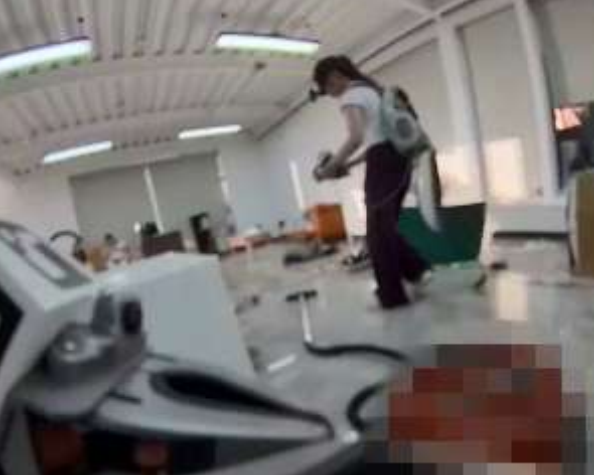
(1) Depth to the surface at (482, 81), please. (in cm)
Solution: 293.0 cm
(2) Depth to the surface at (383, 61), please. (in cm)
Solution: 400.0 cm
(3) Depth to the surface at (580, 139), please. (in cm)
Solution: 213.8 cm
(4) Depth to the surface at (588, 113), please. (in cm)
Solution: 201.3 cm
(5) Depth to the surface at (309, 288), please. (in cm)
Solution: 256.7 cm
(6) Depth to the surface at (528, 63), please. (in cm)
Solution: 236.3 cm
